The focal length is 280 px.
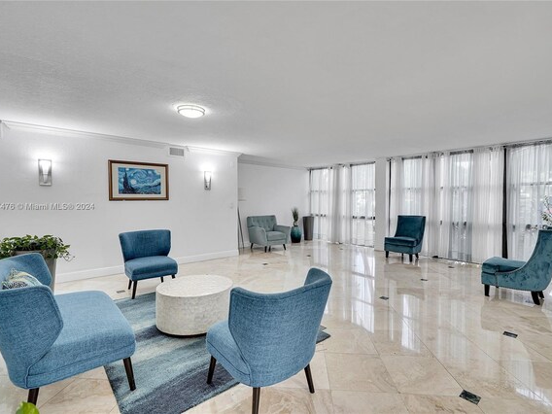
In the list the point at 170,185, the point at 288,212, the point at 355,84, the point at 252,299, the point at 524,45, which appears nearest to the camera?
the point at 252,299

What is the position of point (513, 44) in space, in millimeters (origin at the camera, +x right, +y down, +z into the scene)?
(1765, -1208, 2059)

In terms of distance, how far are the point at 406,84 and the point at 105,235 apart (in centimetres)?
526

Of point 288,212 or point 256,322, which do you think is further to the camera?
point 288,212

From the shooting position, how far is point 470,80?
8.76 feet

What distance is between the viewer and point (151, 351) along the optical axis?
2630 mm

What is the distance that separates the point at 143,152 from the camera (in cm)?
554

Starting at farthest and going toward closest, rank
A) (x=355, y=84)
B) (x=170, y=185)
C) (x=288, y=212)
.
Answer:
1. (x=288, y=212)
2. (x=170, y=185)
3. (x=355, y=84)

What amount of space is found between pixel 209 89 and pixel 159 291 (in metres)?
2.17

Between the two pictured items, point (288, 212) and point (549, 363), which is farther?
point (288, 212)

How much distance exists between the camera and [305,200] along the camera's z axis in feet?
33.6

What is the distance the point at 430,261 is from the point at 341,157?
11.1 feet

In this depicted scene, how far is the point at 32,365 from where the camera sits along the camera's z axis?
1.68 m

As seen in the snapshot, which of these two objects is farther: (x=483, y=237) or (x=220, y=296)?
(x=483, y=237)

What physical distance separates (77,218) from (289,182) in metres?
6.21

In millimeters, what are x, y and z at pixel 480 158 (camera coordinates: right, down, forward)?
(4439, -1042, 6028)

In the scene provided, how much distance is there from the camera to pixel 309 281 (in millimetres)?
2058

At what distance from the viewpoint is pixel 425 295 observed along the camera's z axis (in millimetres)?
4086

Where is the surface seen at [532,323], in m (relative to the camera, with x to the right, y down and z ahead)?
(2.94, 1.34, 3.18)

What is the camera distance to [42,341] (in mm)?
1690

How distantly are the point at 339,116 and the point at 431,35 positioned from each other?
6.22 ft

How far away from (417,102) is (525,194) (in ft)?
13.4

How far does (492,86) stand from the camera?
2.80 meters
